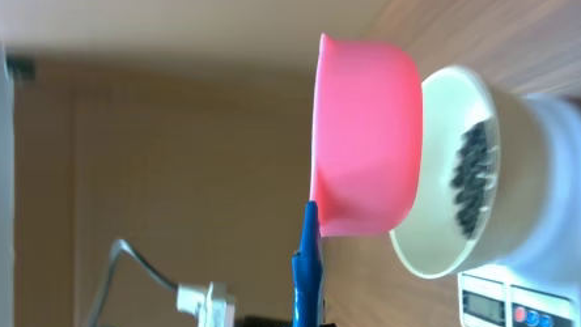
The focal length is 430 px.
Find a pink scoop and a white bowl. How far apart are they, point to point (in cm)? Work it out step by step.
Pink scoop: pixel (368, 92), depth ≈ 13.5 cm
White bowl: pixel (470, 254), depth ≈ 29.1 cm
Offset in the image plane ≈ 11.0 cm
Depth offset = 29.1 - 13.5 = 15.6 cm
Distance = √(offset in the image plane² + depth offset²) = √(11.0² + 15.6²) = 19.1 cm
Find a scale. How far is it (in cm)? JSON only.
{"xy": [529, 296], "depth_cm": 34.2}
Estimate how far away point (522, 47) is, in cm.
39.3
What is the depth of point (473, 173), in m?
0.380
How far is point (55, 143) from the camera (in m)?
1.002
